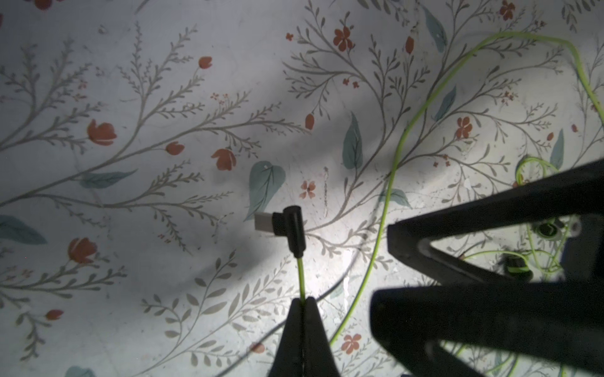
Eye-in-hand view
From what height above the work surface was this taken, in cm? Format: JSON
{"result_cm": 12.2}
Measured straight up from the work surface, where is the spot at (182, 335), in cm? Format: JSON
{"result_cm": 0.0}
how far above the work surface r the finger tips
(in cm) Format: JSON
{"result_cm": 3.4}
